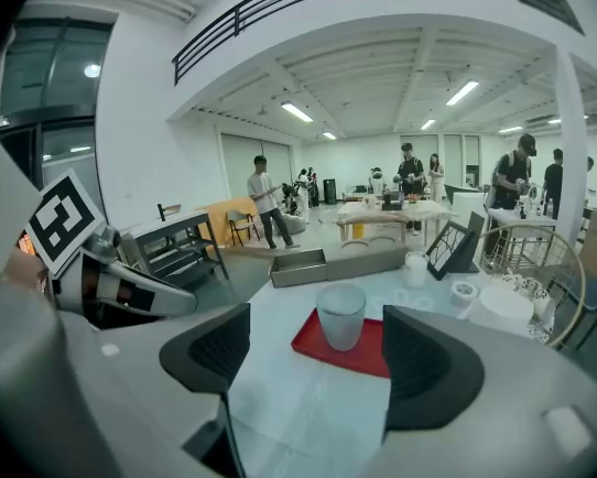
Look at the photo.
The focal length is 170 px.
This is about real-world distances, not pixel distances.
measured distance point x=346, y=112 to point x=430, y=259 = 4.55 meters
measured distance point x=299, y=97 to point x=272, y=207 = 2.26 meters
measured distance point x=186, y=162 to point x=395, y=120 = 5.27 meters
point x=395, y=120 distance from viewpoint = 3.57 meters
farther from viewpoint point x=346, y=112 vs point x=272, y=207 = Point x=346, y=112
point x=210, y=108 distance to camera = 2.66 meters
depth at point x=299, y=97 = 2.63 meters
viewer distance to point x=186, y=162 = 2.67 meters
